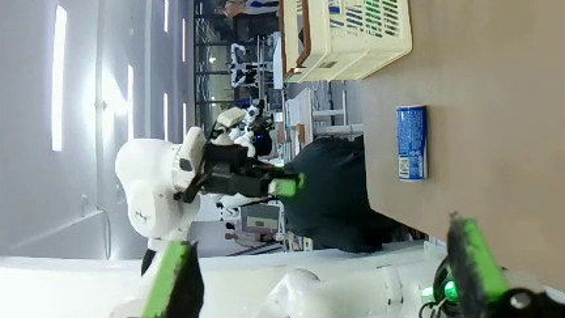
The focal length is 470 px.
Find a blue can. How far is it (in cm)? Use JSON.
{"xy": [412, 118], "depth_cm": 81.1}
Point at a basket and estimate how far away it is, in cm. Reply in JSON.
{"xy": [345, 24], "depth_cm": 84.8}
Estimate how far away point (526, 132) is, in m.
0.53
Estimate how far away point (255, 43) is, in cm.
517.9
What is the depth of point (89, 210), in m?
3.31
